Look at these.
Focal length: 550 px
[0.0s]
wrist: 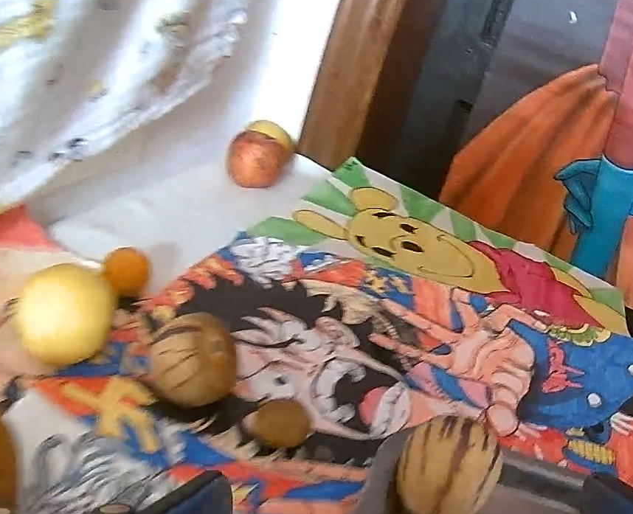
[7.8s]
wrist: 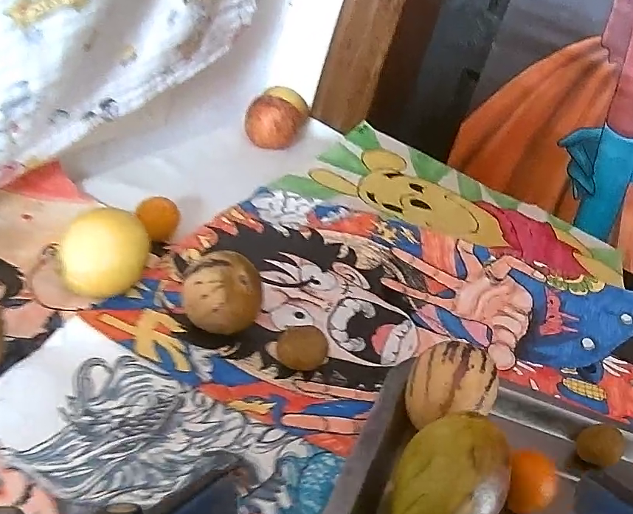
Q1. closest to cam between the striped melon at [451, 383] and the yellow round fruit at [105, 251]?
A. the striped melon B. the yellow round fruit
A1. A.

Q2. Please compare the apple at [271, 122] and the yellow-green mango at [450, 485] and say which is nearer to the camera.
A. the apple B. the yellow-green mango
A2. B.

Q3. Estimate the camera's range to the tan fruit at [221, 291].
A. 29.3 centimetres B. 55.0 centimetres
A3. A.

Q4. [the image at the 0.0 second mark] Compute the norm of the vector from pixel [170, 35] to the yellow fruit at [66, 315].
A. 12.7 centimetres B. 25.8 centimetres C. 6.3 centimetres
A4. B.

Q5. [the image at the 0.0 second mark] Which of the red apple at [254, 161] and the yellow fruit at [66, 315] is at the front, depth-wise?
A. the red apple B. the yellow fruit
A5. B.

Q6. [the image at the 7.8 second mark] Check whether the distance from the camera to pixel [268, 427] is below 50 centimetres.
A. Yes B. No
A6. A.

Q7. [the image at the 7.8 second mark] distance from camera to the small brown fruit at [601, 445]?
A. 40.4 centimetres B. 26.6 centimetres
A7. B.

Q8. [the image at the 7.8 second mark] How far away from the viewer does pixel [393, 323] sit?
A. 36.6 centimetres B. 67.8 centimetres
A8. A.

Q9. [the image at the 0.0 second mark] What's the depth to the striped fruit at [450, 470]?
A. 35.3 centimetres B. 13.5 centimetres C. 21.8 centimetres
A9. C.

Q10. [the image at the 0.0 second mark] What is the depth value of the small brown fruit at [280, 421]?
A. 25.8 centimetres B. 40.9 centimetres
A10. A.

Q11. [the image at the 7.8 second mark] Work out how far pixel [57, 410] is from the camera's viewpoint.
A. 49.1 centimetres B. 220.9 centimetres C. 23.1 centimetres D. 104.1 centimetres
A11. C.

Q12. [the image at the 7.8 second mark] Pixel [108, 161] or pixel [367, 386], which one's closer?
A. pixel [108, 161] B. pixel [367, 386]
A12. B.

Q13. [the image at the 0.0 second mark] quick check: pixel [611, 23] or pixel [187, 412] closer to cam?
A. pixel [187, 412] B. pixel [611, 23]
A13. A.

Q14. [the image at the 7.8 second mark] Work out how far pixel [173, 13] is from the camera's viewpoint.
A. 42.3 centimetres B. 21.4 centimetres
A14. A.

